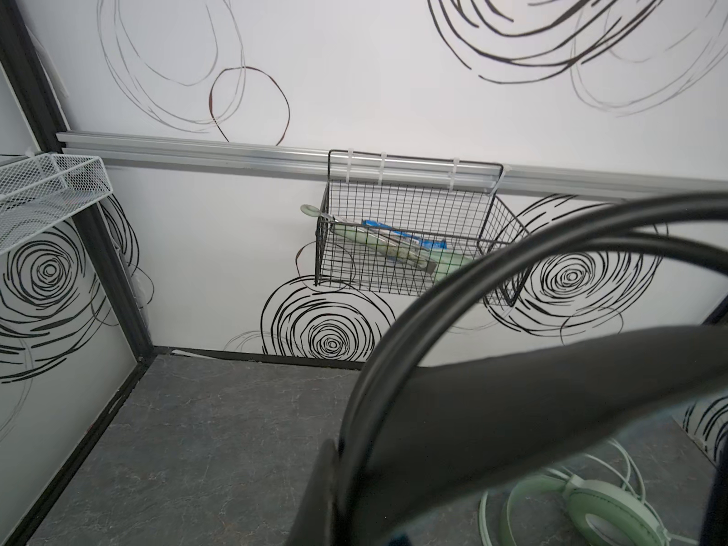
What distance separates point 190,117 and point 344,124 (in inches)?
9.42

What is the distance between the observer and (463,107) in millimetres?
454

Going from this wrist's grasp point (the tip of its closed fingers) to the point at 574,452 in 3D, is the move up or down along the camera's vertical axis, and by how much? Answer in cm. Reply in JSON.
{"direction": "up", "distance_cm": 2.2}

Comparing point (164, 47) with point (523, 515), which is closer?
point (164, 47)

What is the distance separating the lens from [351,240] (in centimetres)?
36.8

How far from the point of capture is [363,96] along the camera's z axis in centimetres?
44.5

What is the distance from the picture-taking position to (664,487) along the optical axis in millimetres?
545

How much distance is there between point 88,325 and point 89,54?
0.422 metres

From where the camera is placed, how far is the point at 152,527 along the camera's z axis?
41.2cm

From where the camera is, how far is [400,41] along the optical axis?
412 millimetres

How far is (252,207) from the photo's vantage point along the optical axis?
1.780 feet

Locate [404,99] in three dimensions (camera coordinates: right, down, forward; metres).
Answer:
(0.057, -0.234, 0.448)

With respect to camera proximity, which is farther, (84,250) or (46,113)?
(84,250)

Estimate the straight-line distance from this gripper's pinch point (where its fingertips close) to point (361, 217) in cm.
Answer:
44.3

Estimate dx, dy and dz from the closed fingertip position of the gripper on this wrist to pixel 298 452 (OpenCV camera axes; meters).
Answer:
(-0.109, 0.240, 0.427)

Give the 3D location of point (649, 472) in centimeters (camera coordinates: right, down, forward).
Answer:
(50.6, 33.2, 56.4)

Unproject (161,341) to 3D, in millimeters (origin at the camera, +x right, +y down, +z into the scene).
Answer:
(-481, 151, 693)

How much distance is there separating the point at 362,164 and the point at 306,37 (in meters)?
0.170

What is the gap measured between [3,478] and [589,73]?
98.3 cm

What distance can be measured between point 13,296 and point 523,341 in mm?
912

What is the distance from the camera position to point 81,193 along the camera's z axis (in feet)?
1.393

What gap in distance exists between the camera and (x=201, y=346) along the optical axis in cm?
70.3

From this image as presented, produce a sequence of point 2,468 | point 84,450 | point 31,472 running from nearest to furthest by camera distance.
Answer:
point 2,468
point 31,472
point 84,450

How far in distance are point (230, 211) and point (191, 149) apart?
0.124 m

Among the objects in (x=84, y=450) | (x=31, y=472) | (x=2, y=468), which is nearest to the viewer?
(x=2, y=468)

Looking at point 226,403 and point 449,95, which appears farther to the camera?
point 226,403

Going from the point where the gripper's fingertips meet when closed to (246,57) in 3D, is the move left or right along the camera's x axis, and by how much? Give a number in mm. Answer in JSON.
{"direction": "left", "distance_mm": 160}
